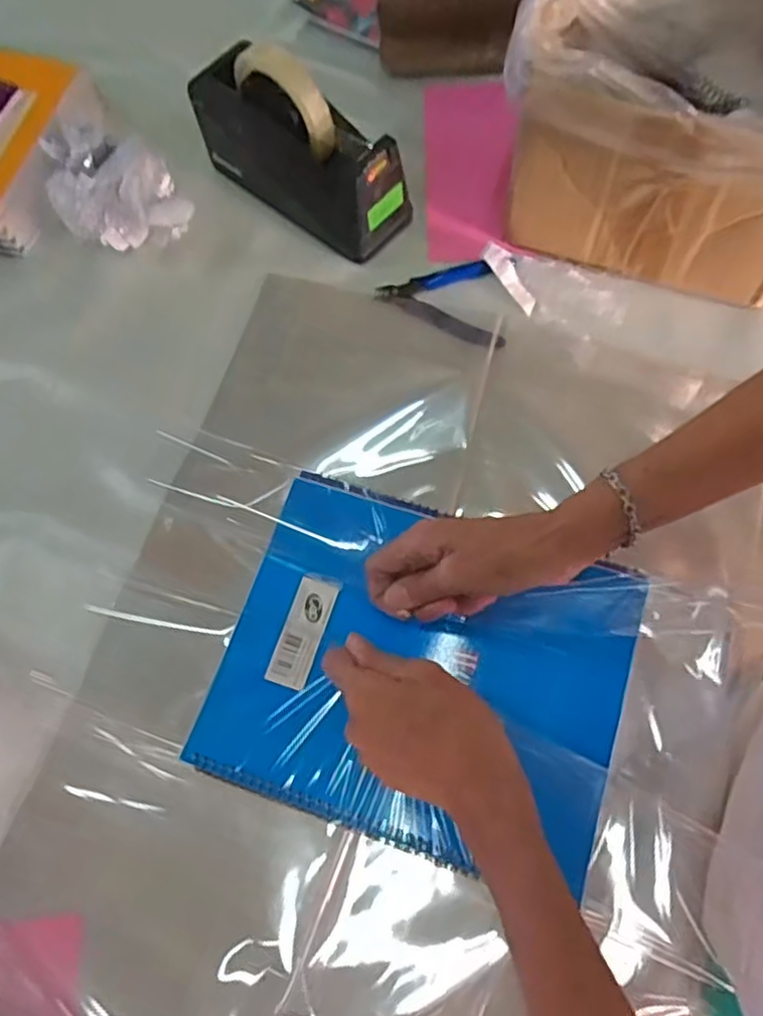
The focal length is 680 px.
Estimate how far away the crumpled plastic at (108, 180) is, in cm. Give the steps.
Edge pixels: (50, 205), (193, 205)
True size ≈ 12.8 cm
Apparent size = 193 - 50 = 143 px
Distance = focal length * true size / apparent size = 680 * 12.8 / 143 = 60.9 cm
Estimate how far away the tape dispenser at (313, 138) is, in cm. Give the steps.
Edge pixels: (199, 71), (400, 232)
True size ≈ 22.6 cm
Apparent size = sqrt((400 - 199)^2 + (232 - 71)^2) = 258 px
Distance = focal length * true size / apparent size = 680 * 22.6 / 258 = 59.6 cm
